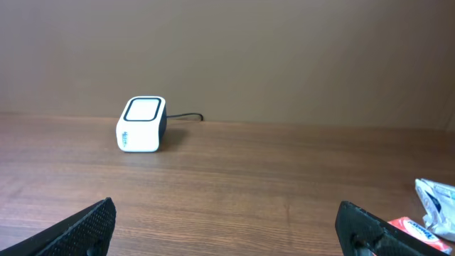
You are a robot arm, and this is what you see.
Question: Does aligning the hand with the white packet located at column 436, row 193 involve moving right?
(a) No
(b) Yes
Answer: (b)

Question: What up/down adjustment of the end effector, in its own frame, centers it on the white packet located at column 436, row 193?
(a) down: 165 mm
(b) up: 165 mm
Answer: (a)

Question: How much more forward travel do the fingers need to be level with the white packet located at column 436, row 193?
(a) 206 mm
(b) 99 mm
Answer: (a)

